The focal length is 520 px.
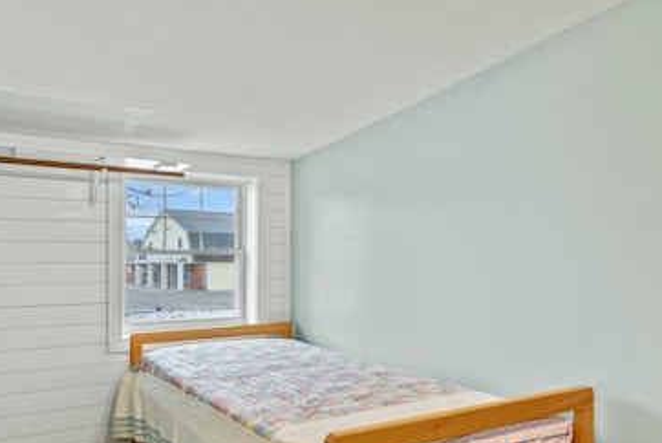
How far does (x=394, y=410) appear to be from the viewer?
2003 mm

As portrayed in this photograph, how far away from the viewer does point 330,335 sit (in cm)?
351

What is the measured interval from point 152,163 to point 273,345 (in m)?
1.44

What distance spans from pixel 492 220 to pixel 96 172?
2.37 metres

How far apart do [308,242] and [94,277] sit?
1.51 m

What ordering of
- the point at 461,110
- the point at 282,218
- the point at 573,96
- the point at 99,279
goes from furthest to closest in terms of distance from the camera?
the point at 282,218 → the point at 99,279 → the point at 461,110 → the point at 573,96

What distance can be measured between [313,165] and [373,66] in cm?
150

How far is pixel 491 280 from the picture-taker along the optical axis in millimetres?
2384

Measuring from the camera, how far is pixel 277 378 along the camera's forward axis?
8.27ft

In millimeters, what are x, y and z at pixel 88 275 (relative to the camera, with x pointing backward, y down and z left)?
(-3151, 347, 1561)

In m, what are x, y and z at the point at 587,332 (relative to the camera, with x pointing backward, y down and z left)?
(-1.99, 0.41, -0.93)

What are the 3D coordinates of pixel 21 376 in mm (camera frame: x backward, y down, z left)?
(-2887, 940, 1891)

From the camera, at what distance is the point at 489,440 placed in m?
1.71

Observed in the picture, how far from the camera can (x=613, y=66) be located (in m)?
2.00

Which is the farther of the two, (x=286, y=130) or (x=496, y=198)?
(x=286, y=130)

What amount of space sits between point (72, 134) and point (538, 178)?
2660 mm

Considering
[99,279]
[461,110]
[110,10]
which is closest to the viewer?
[110,10]

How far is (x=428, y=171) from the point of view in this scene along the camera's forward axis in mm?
2795

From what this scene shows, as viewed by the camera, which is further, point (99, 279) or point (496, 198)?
point (99, 279)

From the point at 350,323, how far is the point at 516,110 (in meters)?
1.61

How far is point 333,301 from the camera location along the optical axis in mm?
3497

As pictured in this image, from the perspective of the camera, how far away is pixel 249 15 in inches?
74.1

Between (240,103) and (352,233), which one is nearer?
(240,103)
